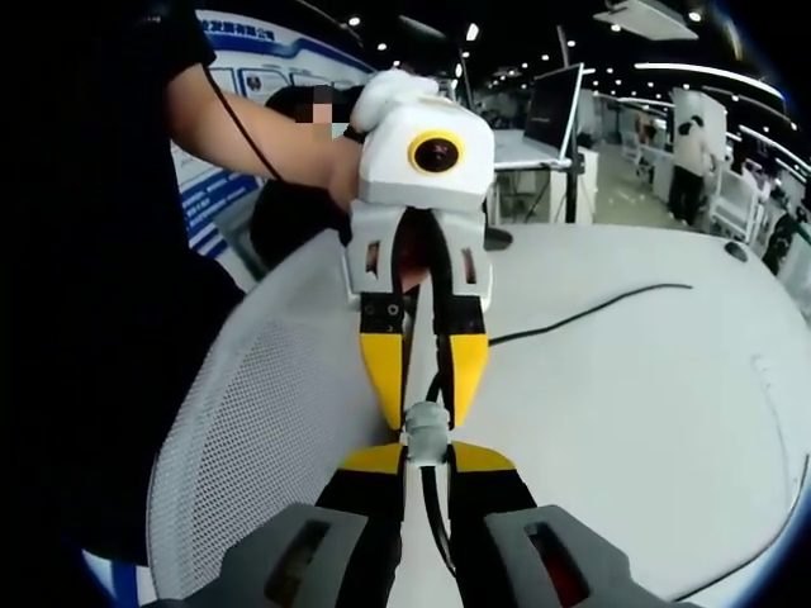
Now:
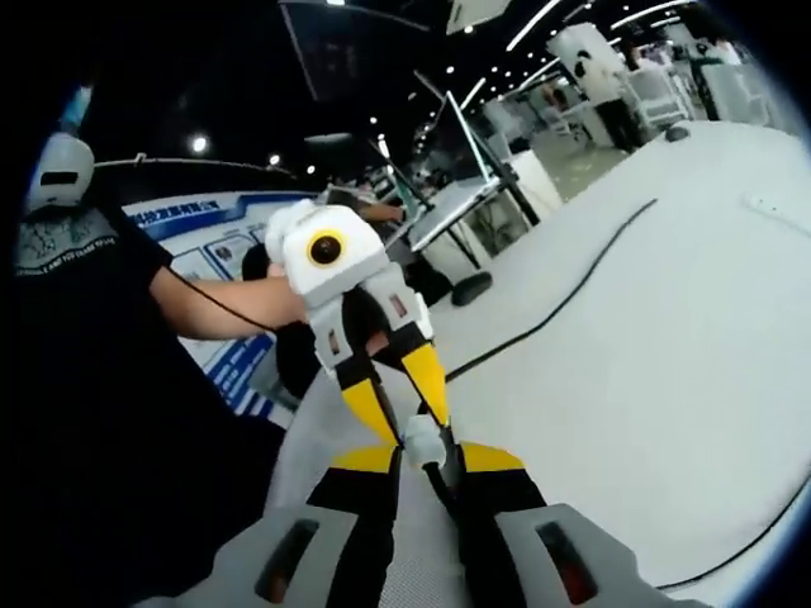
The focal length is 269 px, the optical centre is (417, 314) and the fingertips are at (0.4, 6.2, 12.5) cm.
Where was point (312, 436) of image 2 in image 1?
[272, 313]
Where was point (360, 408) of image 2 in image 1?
[375, 361]
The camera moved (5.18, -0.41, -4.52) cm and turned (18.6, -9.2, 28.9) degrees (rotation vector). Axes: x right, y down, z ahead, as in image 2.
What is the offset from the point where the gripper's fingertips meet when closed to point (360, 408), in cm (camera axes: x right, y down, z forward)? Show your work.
In image 1: (375, 361)
Lens distortion: small
Corrected for the turn = (375, 361) rotated by (-18.6, 9.2, -28.9) degrees = (469, 462)
Parallax in x = 469 − 360 = 109 px
Pixels from centre = 469 − 417 = 52 px
Depth = (focal length × move right − pixels from centre × move ahead) / parallax = (269 × 5.18 − 52 × (-4.52)) / 109 = (1393.42 − (-235.04)) / 109 = 1628.46 / 109 = 14.9 cm
Right of the camera ≈ -3.3 cm
Down from the camera ≈ 5.6 cm
Offset = (right, down, depth) − fingertips = (-3.3, 5.6, 14.9) − (0.4, 6.2, 12.5) = (-3.7, -0.6, 2.4) cm
Between the fingers? no
